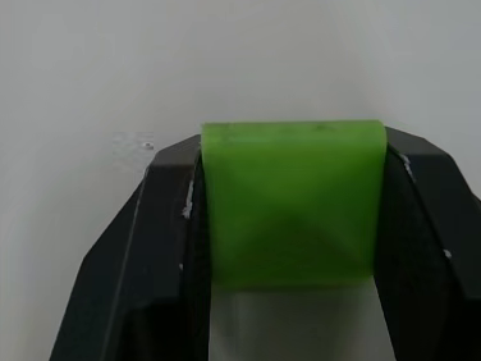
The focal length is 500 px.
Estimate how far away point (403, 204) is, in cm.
7.1
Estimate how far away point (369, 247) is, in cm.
8.4
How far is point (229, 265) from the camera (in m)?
0.085
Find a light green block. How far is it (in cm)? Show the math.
Location: (292, 202)
Edge pixels: (293, 121), (297, 287)
Size in pixels = √((297 - 293)² + (287 - 121)²) = 166 px
True size ≈ 2.9 cm
Distance = focal length × true size / size in pixels = 500 × 2.9 / 166 = 8.7 cm
